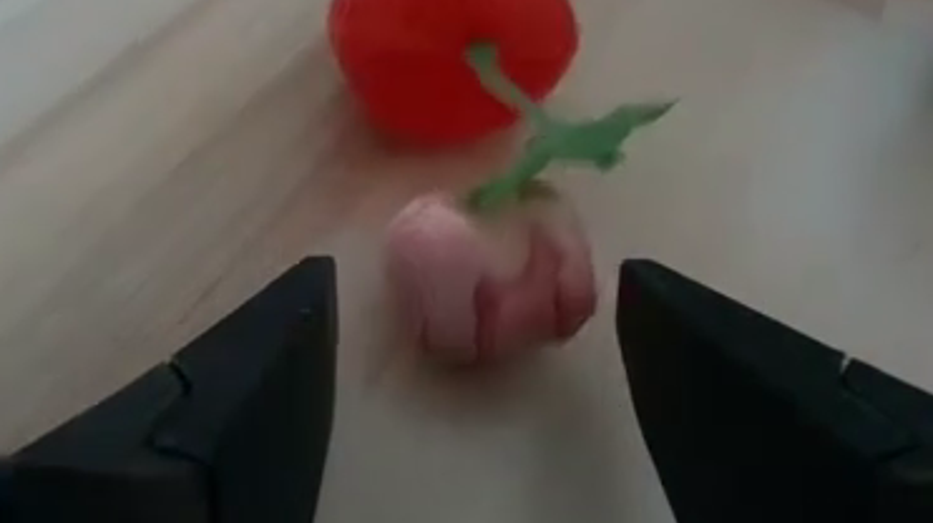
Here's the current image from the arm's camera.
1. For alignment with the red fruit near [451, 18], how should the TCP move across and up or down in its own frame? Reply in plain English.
In the tool frame, pointing the fingers straight at the red fruit near [451, 18] calls for a shift of 0.1 inches left and 1.3 inches up.
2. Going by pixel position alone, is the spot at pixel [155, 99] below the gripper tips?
No.
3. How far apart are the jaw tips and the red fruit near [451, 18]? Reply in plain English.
The distance from the fingertips to the red fruit near [451, 18] is 1.7 inches.
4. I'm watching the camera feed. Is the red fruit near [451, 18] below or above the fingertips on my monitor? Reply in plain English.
In the picture, the red fruit near [451, 18] is above the fingertips.
